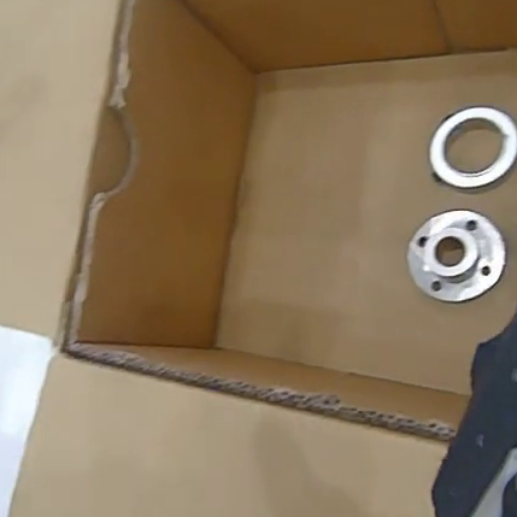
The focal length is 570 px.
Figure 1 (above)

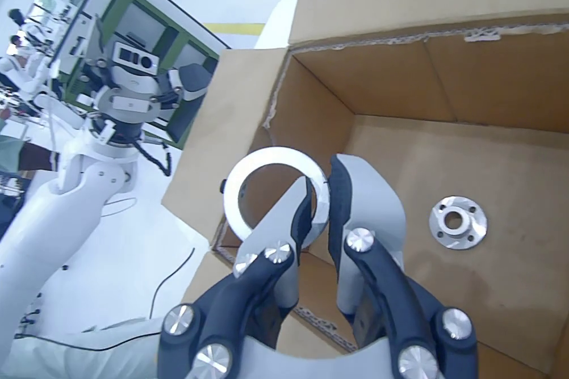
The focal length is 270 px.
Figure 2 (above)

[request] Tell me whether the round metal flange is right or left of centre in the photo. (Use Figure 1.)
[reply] right
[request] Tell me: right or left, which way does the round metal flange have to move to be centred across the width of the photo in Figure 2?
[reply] left
